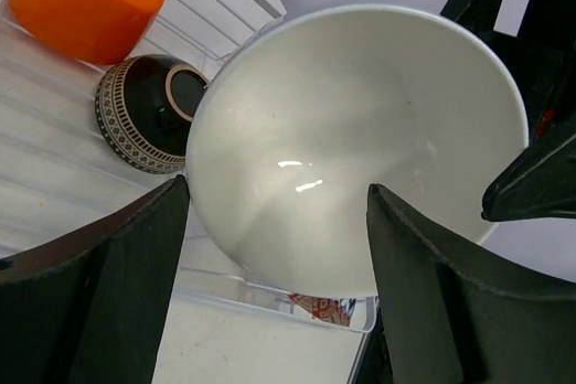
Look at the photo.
To be level with the rack at (10, 148), the gripper must still advance one hundred seventeen millimetres.
The lateral offset of the rack at (10, 148) from the gripper fingertips is two hundred eleven millimetres left.
